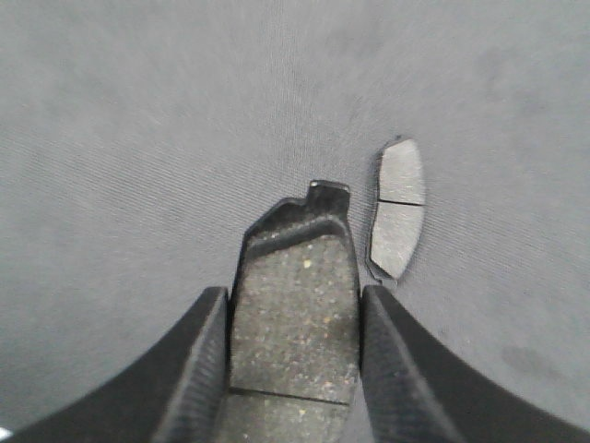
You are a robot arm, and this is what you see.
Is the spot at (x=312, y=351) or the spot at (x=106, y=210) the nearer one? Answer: The spot at (x=312, y=351).
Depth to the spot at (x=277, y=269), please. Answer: 126 mm.
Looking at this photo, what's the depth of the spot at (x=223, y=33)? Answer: 365 mm.
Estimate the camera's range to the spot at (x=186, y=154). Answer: 348 mm.
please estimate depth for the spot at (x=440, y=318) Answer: 330 mm.
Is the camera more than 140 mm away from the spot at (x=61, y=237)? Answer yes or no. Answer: Yes.
